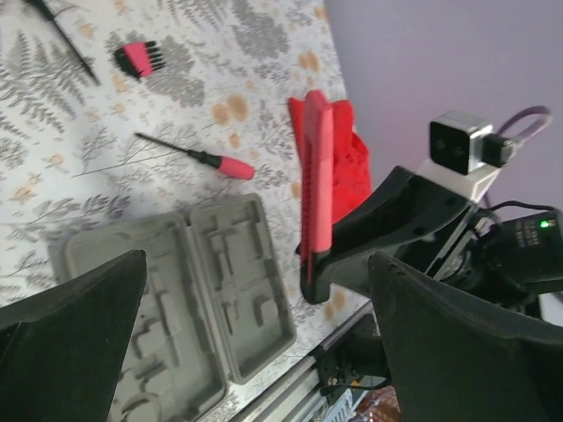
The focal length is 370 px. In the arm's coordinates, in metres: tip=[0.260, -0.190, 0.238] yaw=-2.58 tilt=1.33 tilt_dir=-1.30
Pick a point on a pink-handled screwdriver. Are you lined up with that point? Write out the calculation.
Pink-handled screwdriver: pixel (233, 167)
Where the gripper would land, going straight down: (44, 291)
Error right in the picture ≈ 0.183 m
Error up in the picture ≈ 0.164 m
Picture right, in the arm's axes = (cos(yaw), sin(yaw)) = (cos(-2.58), sin(-2.58)) = (-0.846, -0.533)
Picture up, in the arm's axes = (-sin(yaw), cos(yaw)) = (0.533, -0.846)
Move = error right · picture right + error up · picture up = 0.183 · (-0.846, -0.533) + 0.164 · (0.533, -0.846) = (-0.067, -0.236) m
New position = tip + move = (0.260, -0.190) + (-0.067, -0.236) = (0.193, -0.426) m
Distance to move = √((-0.067)² + (-0.236)²) = 0.245 m
Lined up (within 0.02 m)? 0.245 ≥ 0.02, so no
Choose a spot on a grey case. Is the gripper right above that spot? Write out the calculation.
Grey case: pixel (215, 321)
Where the gripper would land, going straight down: (44, 291)
Error right in the picture ≈ 0.163 m
Error up in the picture ≈ -0.020 m
Picture right, in the arm's axes = (cos(yaw), sin(yaw)) = (cos(-2.58), sin(-2.58)) = (-0.846, -0.533)
Picture up, in the arm's axes = (-sin(yaw), cos(yaw)) = (0.533, -0.846)
Move = error right · picture right + error up · picture up = 0.163 · (-0.846, -0.533) + (-0.020) · (0.533, -0.846) = (-0.149, -0.070) m
New position = tip + move = (0.260, -0.190) + (-0.149, -0.070) = (0.111, -0.260) m
Distance to move = √((-0.149)² + (-0.070)²) = 0.165 m
Lined up (within 0.02 m)? 0.165 ≥ 0.02, so no
